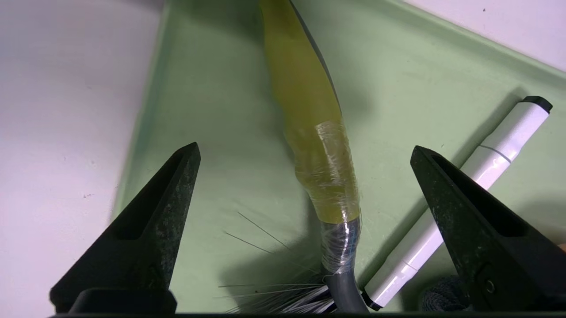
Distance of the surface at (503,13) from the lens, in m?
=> 0.159 m.
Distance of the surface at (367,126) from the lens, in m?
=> 0.164 m.
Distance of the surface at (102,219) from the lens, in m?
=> 0.163 m.
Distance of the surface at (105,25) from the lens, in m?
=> 0.141 m.
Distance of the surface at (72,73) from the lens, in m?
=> 0.145 m.
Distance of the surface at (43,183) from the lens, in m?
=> 0.156 m.
